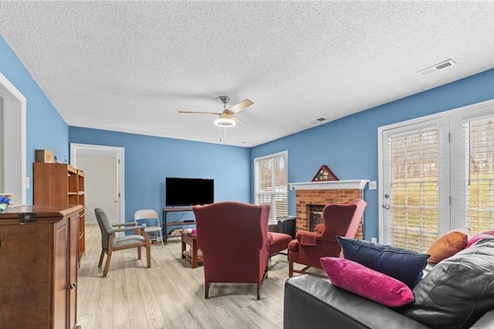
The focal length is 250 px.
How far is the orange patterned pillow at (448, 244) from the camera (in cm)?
199.9
